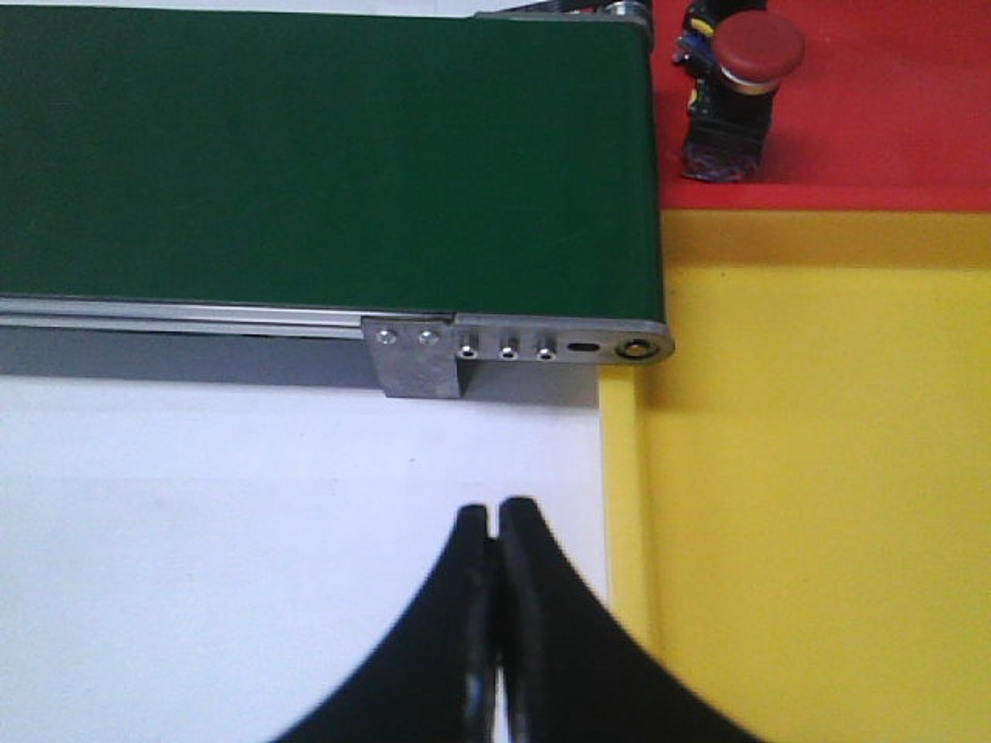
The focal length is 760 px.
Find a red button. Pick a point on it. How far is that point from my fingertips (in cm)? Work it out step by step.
Where the fingertips would meet: at (505, 561), depth ≈ 11.7 cm
Red button: at (759, 45), depth ≈ 32.2 cm
Ahead = object depth − fingertip depth = 32.2 − 11.7 = 20.5 cm
Right of the fingertips ≈ 10.8 cm
Down from the fingertips ≈ -16.2 cm
Distance = √(ahead² + right² + down²) = √(20.5² + 10.8² + (-16.2)²) = 28.3 cm
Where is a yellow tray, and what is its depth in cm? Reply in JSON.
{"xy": [799, 463], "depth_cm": 32.1}
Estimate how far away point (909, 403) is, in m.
0.332
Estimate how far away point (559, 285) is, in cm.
28.4
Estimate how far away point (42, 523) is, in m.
0.321
